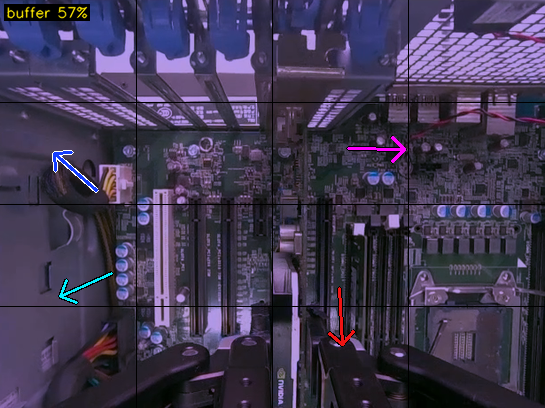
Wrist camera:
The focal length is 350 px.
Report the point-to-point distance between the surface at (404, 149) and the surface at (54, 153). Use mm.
About 193 millimetres.
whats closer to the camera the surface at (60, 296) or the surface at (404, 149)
The surface at (60, 296).
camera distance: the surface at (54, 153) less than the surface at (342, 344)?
No.
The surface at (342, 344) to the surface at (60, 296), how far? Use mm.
About 150 millimetres.
